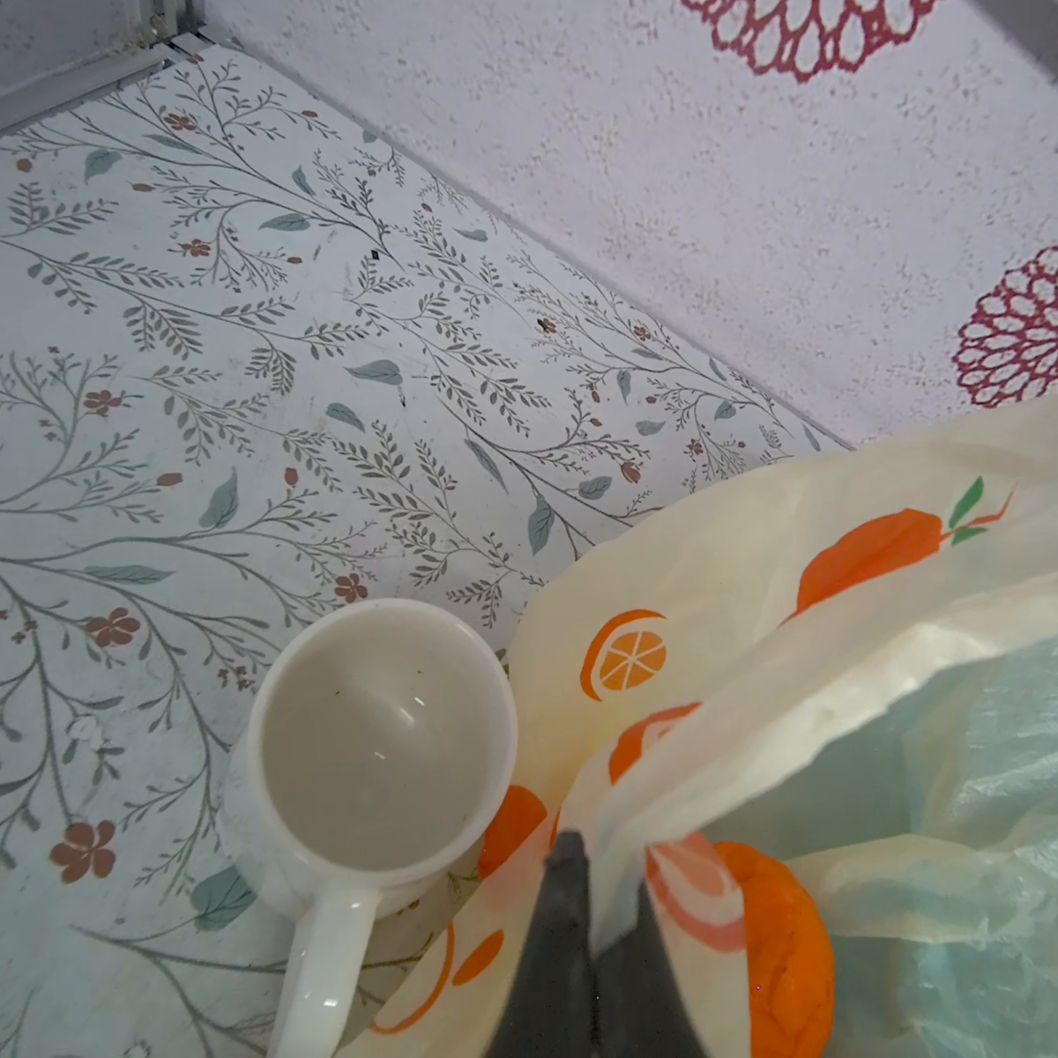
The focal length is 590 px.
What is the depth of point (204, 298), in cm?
32.7
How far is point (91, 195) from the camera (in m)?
0.33
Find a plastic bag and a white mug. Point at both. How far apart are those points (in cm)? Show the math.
Plastic bag: at (1031, 604), depth ≈ 8.4 cm
White mug: at (373, 758), depth ≈ 24.9 cm
Difference across the image ≈ 17.6 cm
Depth difference = 24.9 - 8.4 = 16.5 cm
Total distance = √(difference across the image² + depth difference²) = √(17.6² + 16.5²) = 24.1 cm
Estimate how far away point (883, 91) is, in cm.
41.0
